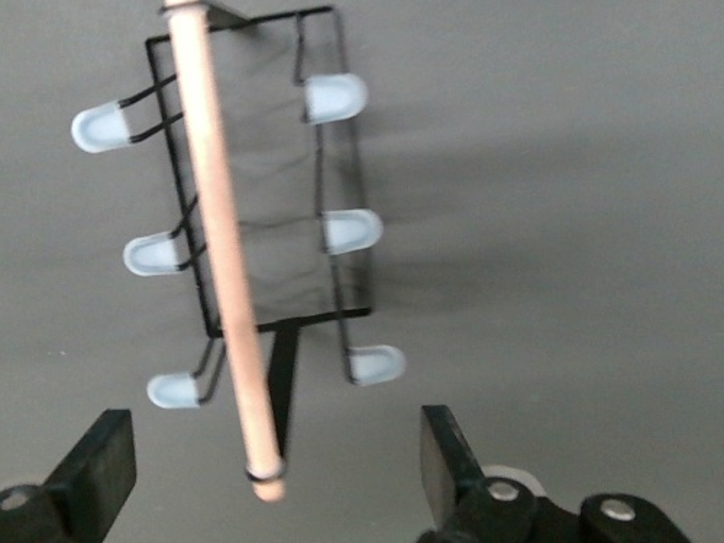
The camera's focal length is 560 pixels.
Question: Approach-axis distance from fingertips to the holder at (281, 277), please. (in millimetres) Format: JSON
Answer: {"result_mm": 277}

Question: Homework: in the wrist camera image, how far above or below the gripper axis is the holder at (281, 277) in millimetres? Format: JSON Positive means up.
Answer: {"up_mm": 7}

